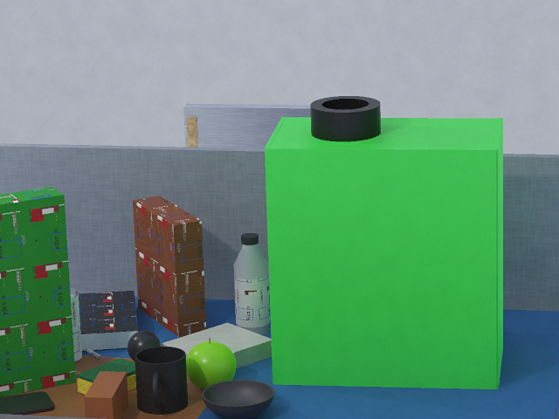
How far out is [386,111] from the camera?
22.083 feet

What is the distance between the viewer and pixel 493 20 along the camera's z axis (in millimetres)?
6587

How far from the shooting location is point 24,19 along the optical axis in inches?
269.90

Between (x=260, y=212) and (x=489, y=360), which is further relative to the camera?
(x=260, y=212)

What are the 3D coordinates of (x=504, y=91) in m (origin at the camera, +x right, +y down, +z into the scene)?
(0.702, -0.370, 6.645)

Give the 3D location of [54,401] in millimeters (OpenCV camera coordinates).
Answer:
(-362, 310, 3430)

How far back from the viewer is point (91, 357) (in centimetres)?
362.2

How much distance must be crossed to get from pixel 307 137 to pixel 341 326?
30.8 cm

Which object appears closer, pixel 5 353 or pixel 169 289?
pixel 5 353

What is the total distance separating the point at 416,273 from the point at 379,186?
15.5 cm

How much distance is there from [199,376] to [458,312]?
0.428 metres

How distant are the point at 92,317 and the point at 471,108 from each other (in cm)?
314.2

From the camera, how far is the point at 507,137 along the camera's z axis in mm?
6686

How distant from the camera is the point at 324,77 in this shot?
6.735 metres

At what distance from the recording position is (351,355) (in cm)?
344.1

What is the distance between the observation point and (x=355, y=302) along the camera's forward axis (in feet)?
11.201

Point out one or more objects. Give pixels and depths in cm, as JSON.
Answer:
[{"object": "mug", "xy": [161, 380], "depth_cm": 334.7}, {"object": "block", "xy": [107, 396], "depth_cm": 328.9}]

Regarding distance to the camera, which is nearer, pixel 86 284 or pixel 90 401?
pixel 90 401
